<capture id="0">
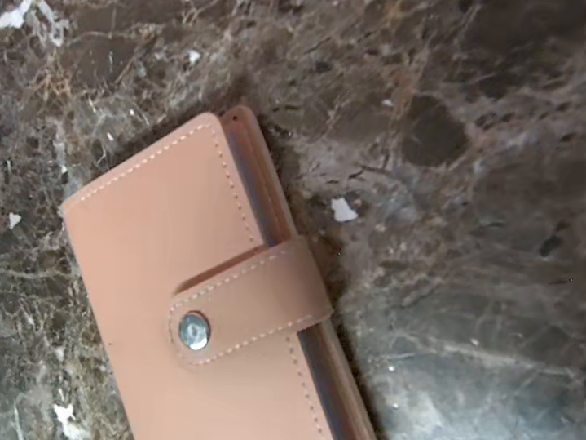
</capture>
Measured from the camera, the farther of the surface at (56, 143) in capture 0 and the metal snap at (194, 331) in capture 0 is the surface at (56, 143) in capture 0.
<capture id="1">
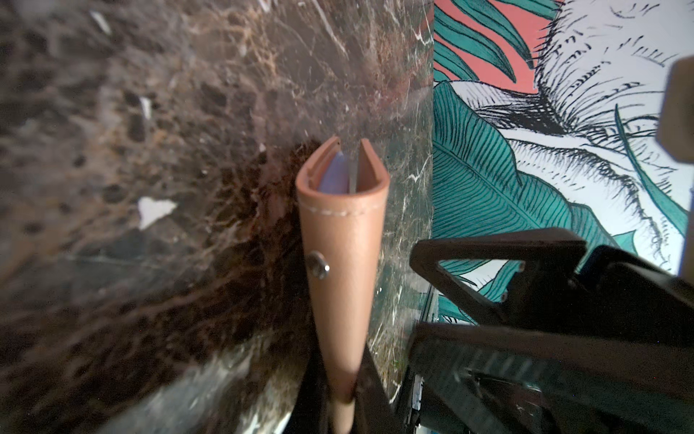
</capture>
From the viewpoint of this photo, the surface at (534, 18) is 41 centimeters away.
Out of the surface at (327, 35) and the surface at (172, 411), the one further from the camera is the surface at (327, 35).
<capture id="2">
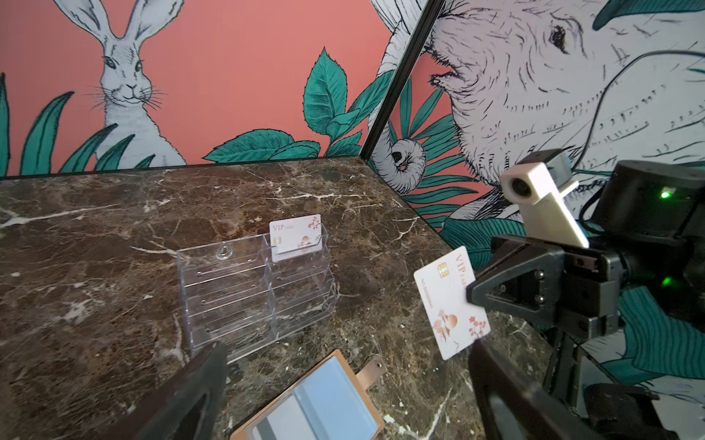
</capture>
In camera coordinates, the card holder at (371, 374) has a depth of 36 centimeters.
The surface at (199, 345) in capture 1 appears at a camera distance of 7 centimeters.
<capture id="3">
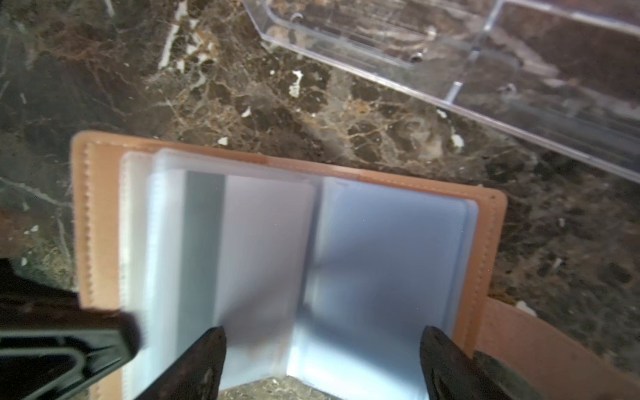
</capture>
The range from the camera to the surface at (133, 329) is 8 centimeters.
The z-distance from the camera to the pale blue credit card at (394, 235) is 10 centimeters.
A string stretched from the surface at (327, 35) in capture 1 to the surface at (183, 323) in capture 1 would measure 13 centimeters.
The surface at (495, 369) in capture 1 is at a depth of 7 centimeters.
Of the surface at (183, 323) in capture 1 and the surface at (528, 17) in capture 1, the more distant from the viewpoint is the surface at (528, 17) in capture 1.
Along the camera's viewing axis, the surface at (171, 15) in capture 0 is 18 centimeters out.
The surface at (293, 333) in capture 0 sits 14 centimeters from the camera.
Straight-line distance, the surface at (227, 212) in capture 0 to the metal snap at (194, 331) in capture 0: 3 centimeters.
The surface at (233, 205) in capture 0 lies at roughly 15 centimeters from the camera.
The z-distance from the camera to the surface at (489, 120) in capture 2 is 64 centimeters.
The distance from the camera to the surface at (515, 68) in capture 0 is 13 centimeters.
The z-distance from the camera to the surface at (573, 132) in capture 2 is 53 centimeters.
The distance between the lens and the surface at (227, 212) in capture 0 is 15 centimeters.
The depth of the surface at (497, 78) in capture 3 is 10 centimeters.
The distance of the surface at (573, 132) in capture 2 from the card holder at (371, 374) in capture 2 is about 62 centimeters.
